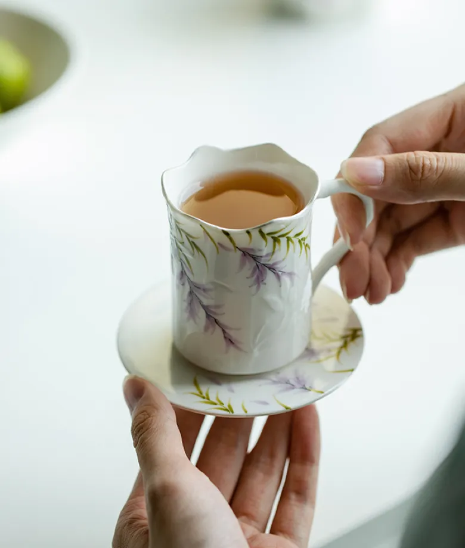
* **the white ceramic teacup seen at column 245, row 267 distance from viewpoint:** 45.8 cm
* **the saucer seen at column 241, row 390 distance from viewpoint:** 49.3 cm
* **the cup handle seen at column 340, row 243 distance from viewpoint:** 52.7 cm
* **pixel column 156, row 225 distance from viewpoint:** 64.1 cm
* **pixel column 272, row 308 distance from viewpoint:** 47.5 cm
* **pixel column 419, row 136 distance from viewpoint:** 58.0 cm
